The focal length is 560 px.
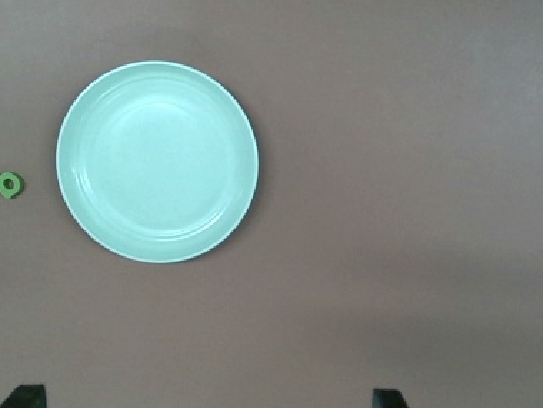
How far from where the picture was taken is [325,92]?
56.1 cm

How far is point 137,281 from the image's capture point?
586 millimetres

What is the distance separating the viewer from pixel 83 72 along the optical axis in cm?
54.7

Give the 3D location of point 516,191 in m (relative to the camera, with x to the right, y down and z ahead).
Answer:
(0.256, -0.014, 0.587)

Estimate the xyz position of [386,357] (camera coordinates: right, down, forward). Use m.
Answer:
(0.126, 0.168, 0.612)

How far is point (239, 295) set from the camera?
0.593m

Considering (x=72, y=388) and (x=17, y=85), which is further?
(x=72, y=388)

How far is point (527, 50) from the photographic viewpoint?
22.14 inches

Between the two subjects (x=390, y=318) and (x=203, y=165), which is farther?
(x=390, y=318)

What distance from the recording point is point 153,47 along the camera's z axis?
1.790 feet

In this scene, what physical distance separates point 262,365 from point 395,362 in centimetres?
14.6

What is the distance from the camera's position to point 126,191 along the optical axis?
56.3 centimetres

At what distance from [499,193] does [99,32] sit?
442mm

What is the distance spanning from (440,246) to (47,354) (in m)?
0.441

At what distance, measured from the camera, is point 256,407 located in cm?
61.7

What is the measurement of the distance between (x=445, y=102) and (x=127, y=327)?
0.409 metres

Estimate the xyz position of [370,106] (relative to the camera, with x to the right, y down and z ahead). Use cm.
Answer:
(10.0, -9.9, 56.5)

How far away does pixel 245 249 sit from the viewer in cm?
58.5

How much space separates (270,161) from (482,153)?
0.219 metres

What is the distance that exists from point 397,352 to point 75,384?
1.174 ft

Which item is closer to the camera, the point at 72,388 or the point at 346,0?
the point at 346,0
